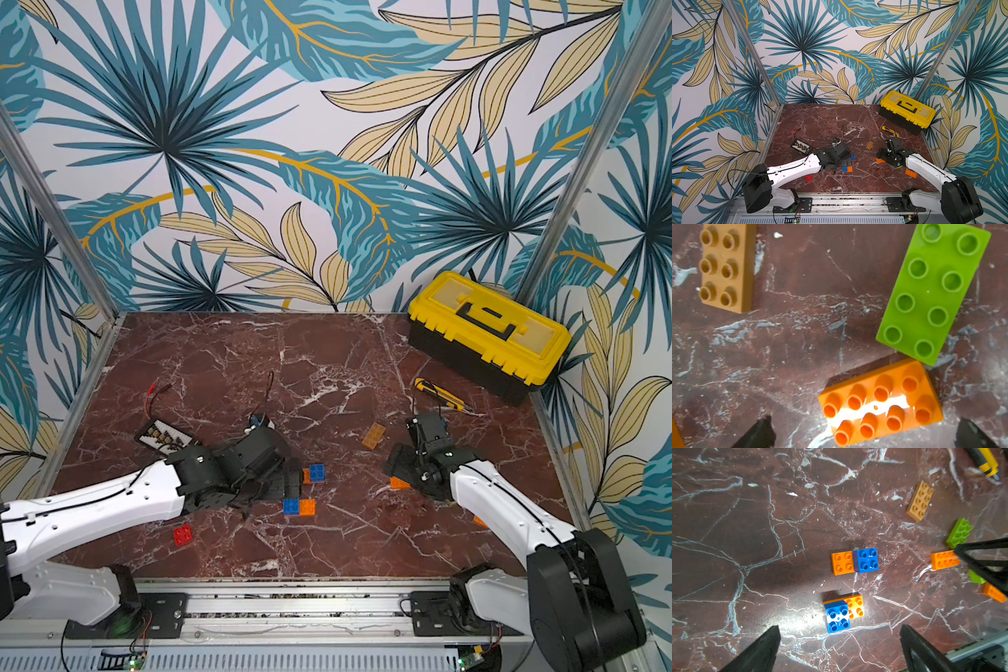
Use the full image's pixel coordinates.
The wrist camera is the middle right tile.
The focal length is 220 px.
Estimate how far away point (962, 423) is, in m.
0.091
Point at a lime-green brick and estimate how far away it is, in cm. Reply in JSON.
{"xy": [934, 287], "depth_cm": 10.3}
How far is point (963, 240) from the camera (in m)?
0.096
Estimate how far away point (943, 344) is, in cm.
11.6
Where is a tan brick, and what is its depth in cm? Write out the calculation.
Position in the image: (727, 253)
Edge pixels: (702, 253), (755, 256)
Apparent size = sqrt((755 - 702)^2 + (256 - 253)^2) = 53 px
Real size ≈ 3.5 cm
Depth = focal length * real size / apparent size = 220 * 3.5 / 53 = 14.5 cm
